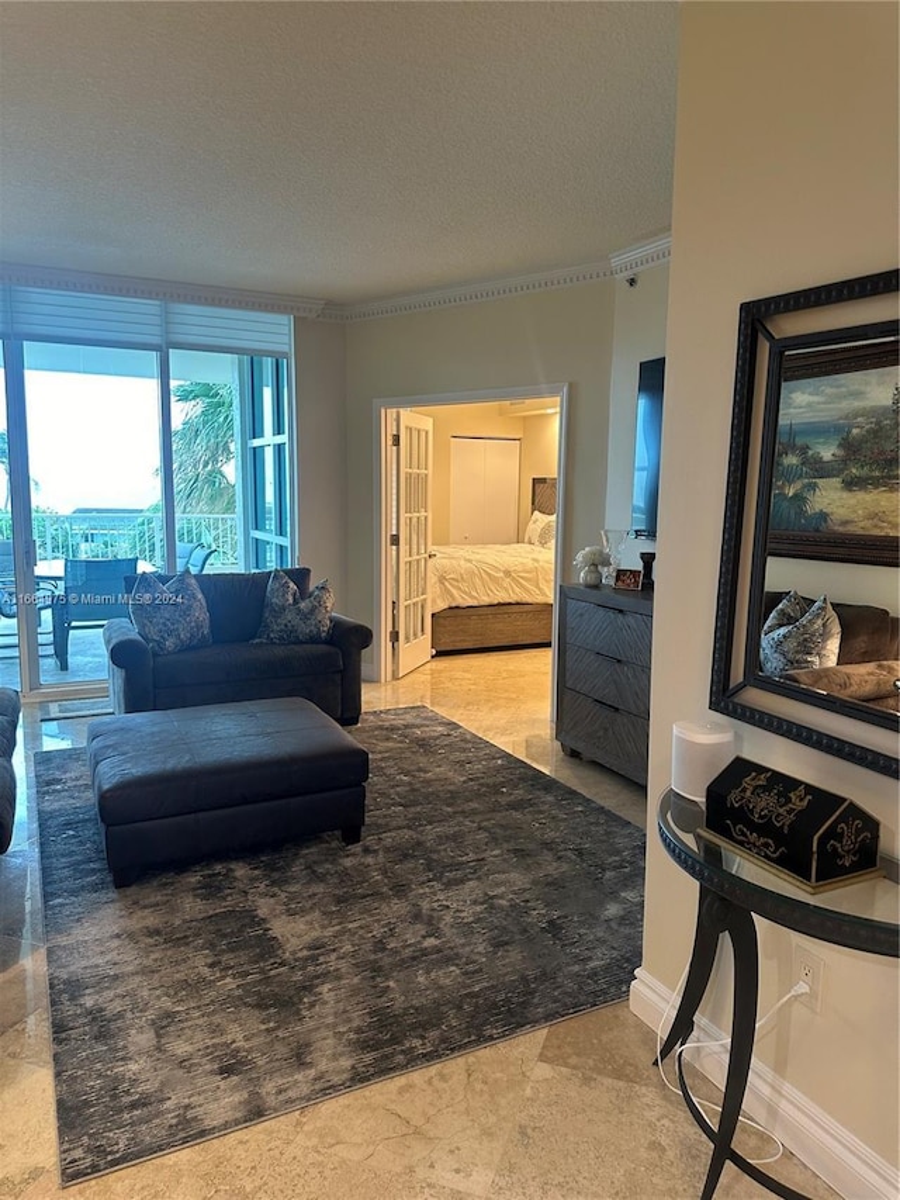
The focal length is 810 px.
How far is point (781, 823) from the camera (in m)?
1.540
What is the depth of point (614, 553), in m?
4.383
